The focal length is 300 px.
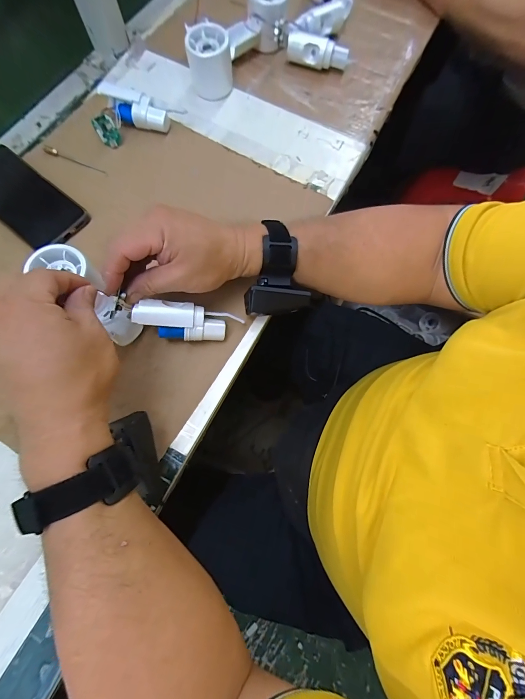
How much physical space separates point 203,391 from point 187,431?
1.68 inches

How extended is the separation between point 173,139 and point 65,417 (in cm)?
40.0

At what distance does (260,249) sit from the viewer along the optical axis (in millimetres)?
296

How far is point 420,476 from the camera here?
0.23 meters

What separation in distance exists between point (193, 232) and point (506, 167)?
0.85 meters

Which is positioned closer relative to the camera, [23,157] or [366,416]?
[366,416]

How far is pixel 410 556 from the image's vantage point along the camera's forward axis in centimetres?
19.0

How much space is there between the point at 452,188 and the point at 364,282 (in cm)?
76.3

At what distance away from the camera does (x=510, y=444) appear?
17.8 cm

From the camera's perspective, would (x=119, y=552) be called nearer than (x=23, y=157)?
Yes

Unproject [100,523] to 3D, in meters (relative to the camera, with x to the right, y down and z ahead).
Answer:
(-0.101, 0.109, 0.187)

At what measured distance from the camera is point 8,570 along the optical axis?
27.0cm

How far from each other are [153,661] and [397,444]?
22.5cm

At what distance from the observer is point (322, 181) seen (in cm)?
40.4

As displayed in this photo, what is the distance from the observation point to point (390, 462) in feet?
0.86

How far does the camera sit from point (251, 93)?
44.5 cm

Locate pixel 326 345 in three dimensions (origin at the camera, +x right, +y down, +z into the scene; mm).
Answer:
(109, -7, 507)

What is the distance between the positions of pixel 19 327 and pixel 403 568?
286 millimetres

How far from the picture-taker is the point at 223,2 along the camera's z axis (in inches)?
19.44

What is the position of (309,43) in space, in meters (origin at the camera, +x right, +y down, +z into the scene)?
(0.069, -0.449, 0.438)

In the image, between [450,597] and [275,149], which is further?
[275,149]

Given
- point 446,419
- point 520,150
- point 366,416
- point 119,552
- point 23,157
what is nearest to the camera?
point 119,552

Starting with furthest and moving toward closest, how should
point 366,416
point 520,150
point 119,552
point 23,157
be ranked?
point 520,150, point 23,157, point 366,416, point 119,552
